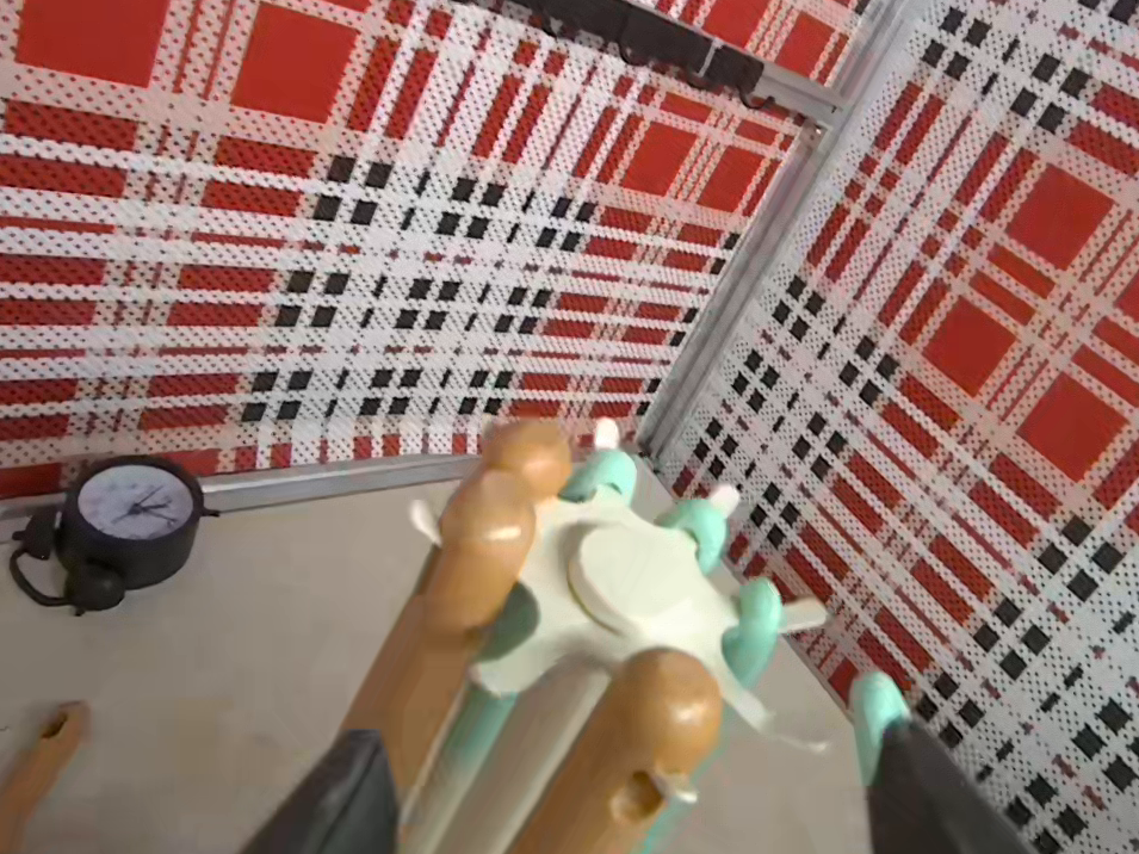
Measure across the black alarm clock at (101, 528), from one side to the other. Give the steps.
Real span ≈ 8.3 cm
Edges: (68, 491), (153, 584)
Span in pixels = √((153 - 68)² + (584 - 491)²) = 126 px
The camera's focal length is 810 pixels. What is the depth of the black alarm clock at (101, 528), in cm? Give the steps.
Distance from the camera = focal length × real span / span in pixels = 810 × 8.3 / 126 = 53.4 cm
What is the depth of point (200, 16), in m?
0.49
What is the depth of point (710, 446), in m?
1.02
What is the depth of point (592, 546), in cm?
17.8
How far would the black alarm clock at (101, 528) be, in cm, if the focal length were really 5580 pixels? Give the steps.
Distance from the camera = focal length × real span / span in pixels = 5580 × 8.3 / 126 = 367.6 cm
